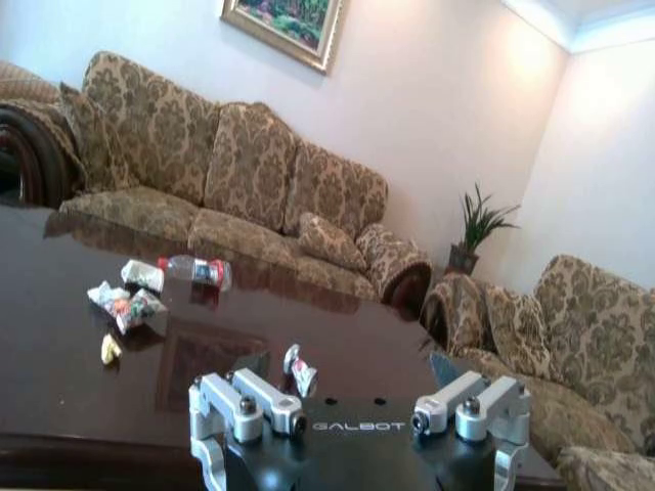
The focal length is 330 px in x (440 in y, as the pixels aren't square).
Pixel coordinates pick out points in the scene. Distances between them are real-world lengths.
how far apart the spot at pixel (x=305, y=201) and the spot at pixel (x=150, y=46)
Answer: I get 1.34 metres.
Let me know the depth of the spot at pixel (x=427, y=129).
Answer: 3.02 metres from the camera.
Give me the range from the camera to the spot at pixel (x=396, y=64).
Answer: Approximately 2.83 metres.
Who's farther from the camera here, the spot at pixel (x=200, y=137) or the spot at pixel (x=630, y=64)?
Answer: The spot at pixel (x=630, y=64), I'd say.
From where this photo was taken, how far away is the spot at pixel (x=275, y=131)?
Answer: 2.40 metres from the camera.
i need the depth for the spot at pixel (x=150, y=46)
Answer: I'd estimate 2.31 metres.
Along the viewing direction, how far away is the spot at pixel (x=305, y=201)?
Answer: The depth is 2.47 metres.
